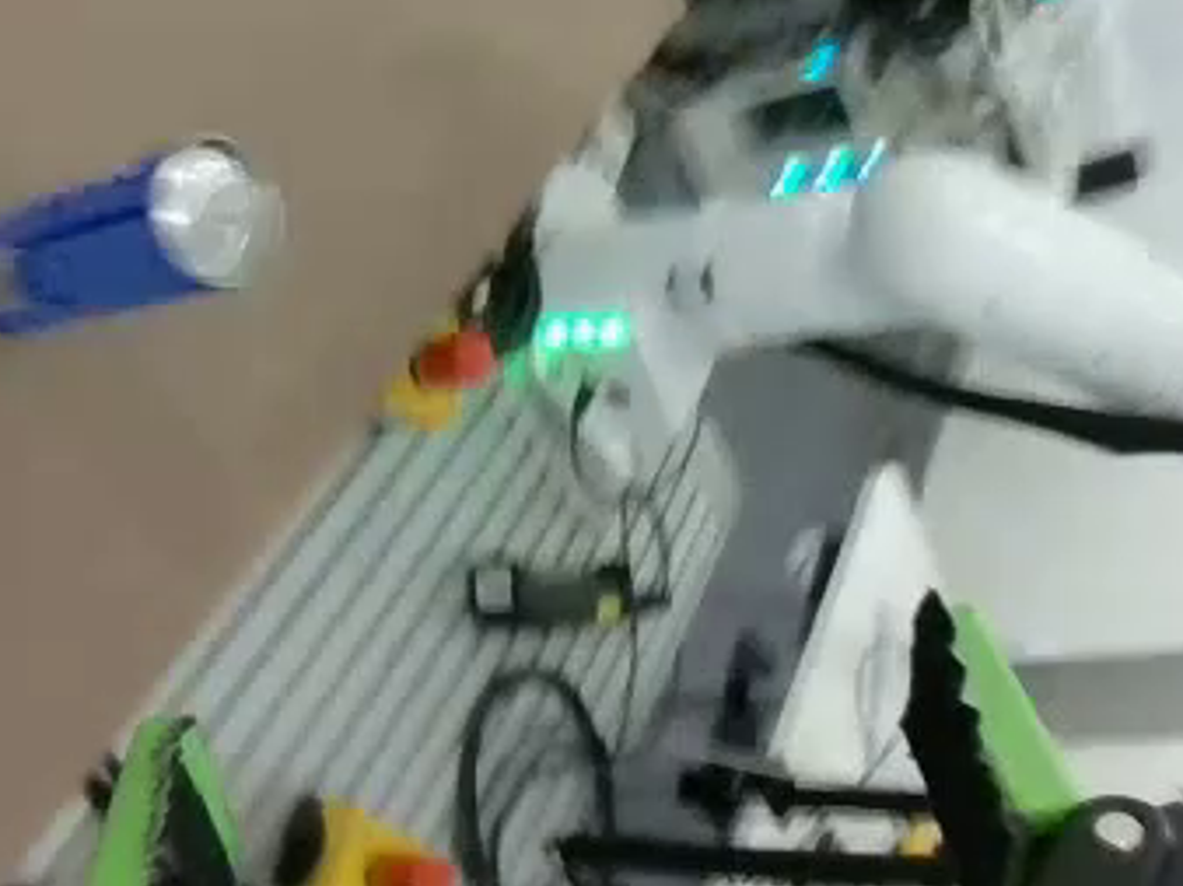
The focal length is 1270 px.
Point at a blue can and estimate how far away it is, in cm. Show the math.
Location: (124, 232)
Edge pixels: (98, 179), (143, 305)
Apparent size = √((143 − 98)² + (305 − 179)²) = 134 px
Actual size ≈ 4.6 cm
Distance from the camera = focal length × actual size ÷ apparent size = 1270 × 4.6 ÷ 134 = 43.6 cm
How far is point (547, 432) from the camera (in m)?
1.014
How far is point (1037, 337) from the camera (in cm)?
76.5
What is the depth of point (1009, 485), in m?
3.489
